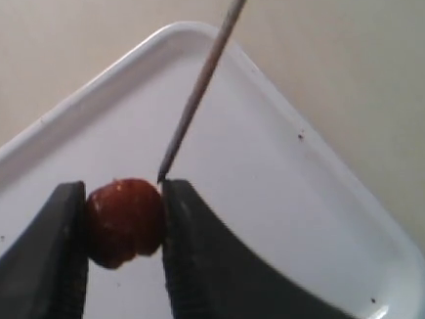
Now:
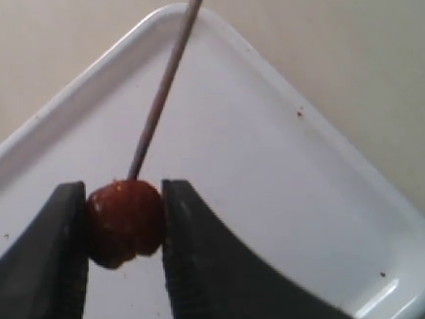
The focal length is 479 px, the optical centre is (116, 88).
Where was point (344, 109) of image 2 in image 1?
[344, 134]
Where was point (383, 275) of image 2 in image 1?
[373, 301]
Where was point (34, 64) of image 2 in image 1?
[43, 69]
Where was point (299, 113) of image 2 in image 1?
[300, 136]
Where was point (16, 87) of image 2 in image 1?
[23, 91]
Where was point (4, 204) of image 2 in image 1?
[3, 205]
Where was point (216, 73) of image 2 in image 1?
[221, 91]
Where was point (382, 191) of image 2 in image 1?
[377, 217]
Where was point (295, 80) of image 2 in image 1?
[298, 103]
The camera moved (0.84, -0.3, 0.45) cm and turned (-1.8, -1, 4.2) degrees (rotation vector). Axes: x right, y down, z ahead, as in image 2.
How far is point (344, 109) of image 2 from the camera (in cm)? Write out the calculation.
Same point in image 1: (344, 134)
Lens distortion: small
Corrected for the turn = (344, 134) rotated by (1.8, 1, -4.2) degrees = (356, 102)
Parallax in x = 356 − 344 = 12 px
Pixels from centre = 356 − 116 = 240 px
Depth = (focal length × move right − pixels from centre × move ahead) ÷ parallax = (479 × 0.84 − 240 × 0.45) ÷ 12 = (402.36 − 108) ÷ 12 = 294.36 ÷ 12 = 24.5 cm
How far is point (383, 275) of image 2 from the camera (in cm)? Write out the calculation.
Same point in image 1: (373, 301)
Lens distortion: small
Corrected for the turn = (373, 301) rotated by (1.8, 1, -4.2) degrees = (395, 266)
Parallax in x = 395 − 383 = 12 px
Pixels from centre = 395 − 116 = 279 px
Depth = (focal length × move right − pixels from centre × move ahead) ÷ parallax = (479 × 0.84 − 279 × 0.45) ÷ 12 = (402.36 − 125.55) ÷ 12 = 276.81 ÷ 12 = 23.1 cm
